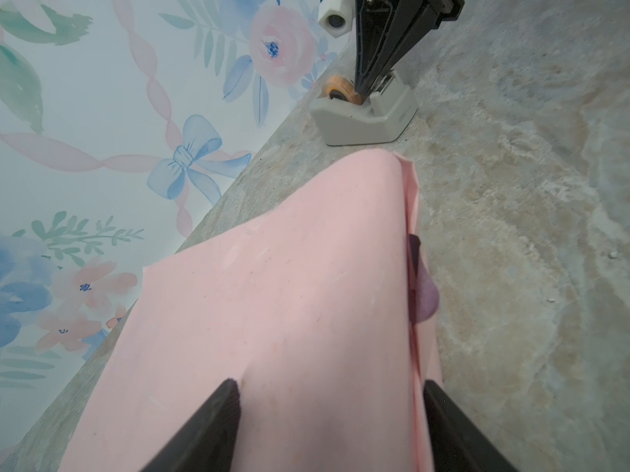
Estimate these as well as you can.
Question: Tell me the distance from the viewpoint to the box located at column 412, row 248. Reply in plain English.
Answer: The box located at column 412, row 248 lies at roughly 10.0 cm from the camera.

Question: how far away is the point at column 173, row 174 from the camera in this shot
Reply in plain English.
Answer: From the lens, the point at column 173, row 174 is about 46.8 cm away.

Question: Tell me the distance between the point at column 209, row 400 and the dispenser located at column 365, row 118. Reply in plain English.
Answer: The 3D distance between the point at column 209, row 400 and the dispenser located at column 365, row 118 comes to 26.0 cm.

